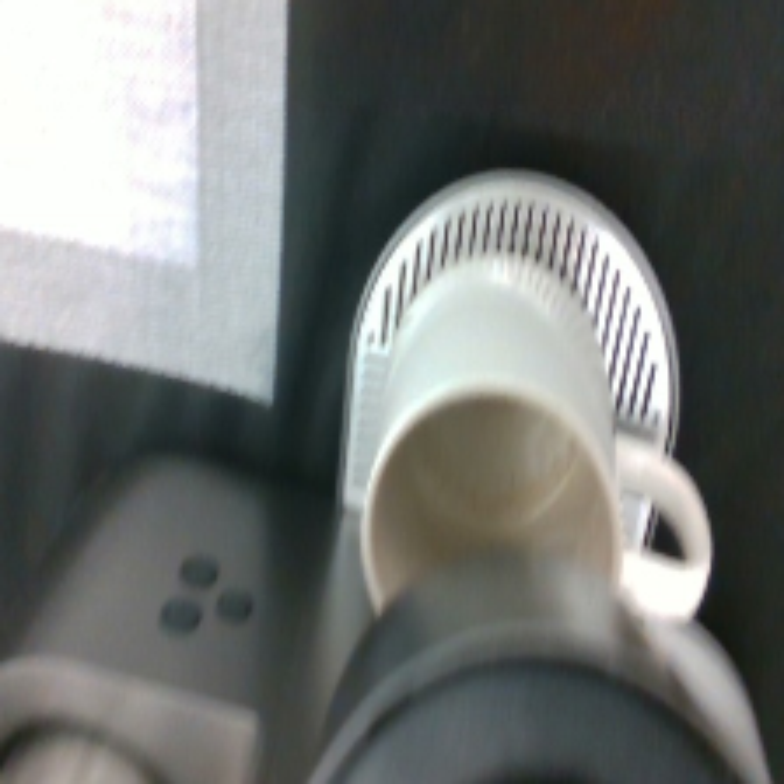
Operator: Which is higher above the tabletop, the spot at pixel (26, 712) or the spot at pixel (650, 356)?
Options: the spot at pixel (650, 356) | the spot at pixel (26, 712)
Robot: the spot at pixel (26, 712)
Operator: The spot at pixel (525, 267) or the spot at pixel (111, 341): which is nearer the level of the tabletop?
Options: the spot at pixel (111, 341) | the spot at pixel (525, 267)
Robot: the spot at pixel (111, 341)
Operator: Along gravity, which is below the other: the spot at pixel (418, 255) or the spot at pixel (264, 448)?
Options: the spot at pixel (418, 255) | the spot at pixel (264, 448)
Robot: the spot at pixel (264, 448)
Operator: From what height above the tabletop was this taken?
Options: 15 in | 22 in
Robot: 15 in
